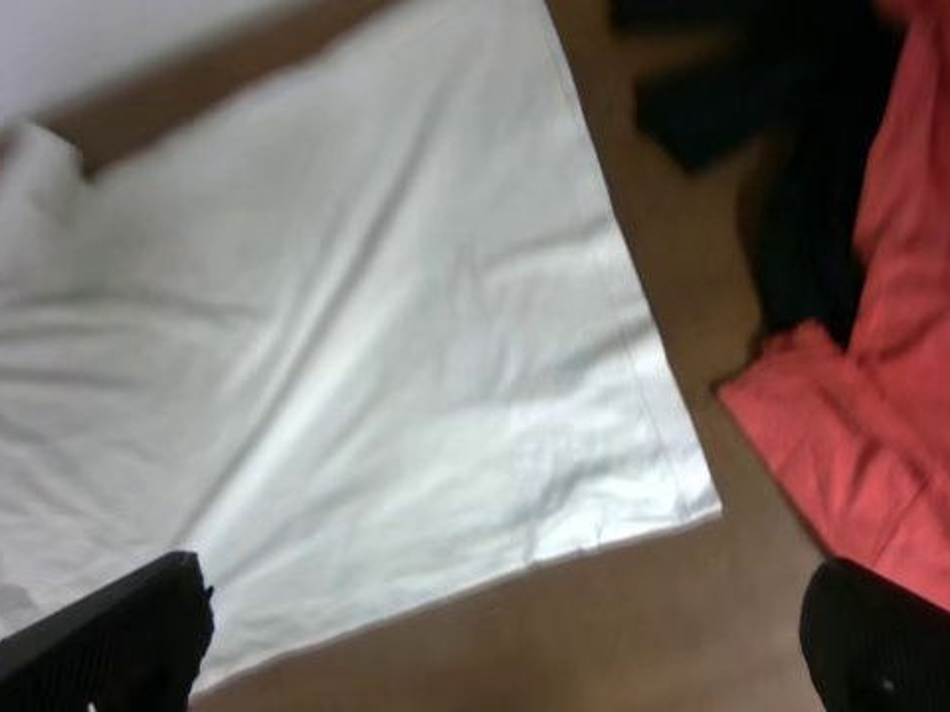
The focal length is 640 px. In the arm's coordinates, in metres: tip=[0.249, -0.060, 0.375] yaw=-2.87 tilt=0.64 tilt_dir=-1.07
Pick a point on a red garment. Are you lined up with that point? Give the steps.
Red garment: at (949, 438)
Where the gripper would land if lowered vertically: (595, 500)
Gap right in the image ≈ 0.228 m
Gap up in the image ≈ 0.042 m
Image right, in the arm's axes = (cos(yaw), sin(yaw)) = (cos(-2.87), sin(-2.87)) = (-0.963, -0.268)
Image up, in the arm's axes = (-sin(yaw), cos(yaw)) = (0.268, -0.963)
Move = gap right * image right + gap up * image up = 0.228 * (-0.963, -0.268) + 0.042 * (0.268, -0.963) = (-0.208, -0.102) m
New position = tip + move = (0.249, -0.060) + (-0.208, -0.102) = (0.041, -0.162) m
Distance to move = sqrt((-0.208)^2 + (-0.102)^2) = 0.232 m
Lined up (within 0.02 m)? 0.232 >= 0.02, so no
